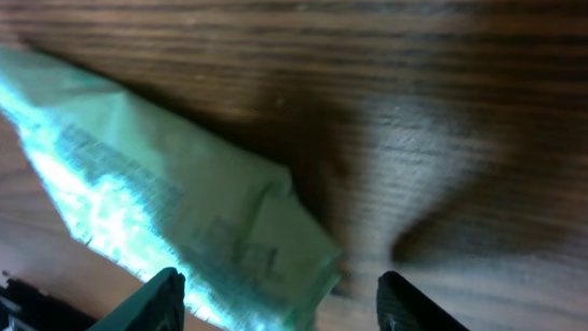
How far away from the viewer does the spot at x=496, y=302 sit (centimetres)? around 9.1 cm
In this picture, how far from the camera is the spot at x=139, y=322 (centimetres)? around 6.8 cm
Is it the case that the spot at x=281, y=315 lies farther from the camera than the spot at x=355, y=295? no
